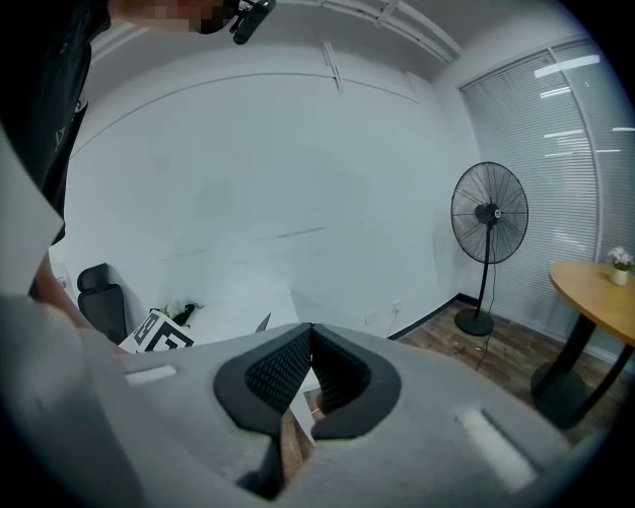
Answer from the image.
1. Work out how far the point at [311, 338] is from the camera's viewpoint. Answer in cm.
10.0 cm.
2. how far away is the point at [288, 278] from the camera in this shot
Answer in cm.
85.9 cm.
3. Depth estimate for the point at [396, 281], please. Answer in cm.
109.5 cm.
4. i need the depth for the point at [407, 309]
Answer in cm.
119.8 cm.
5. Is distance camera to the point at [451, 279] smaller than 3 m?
Yes.
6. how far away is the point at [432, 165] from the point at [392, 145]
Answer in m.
0.488 m.
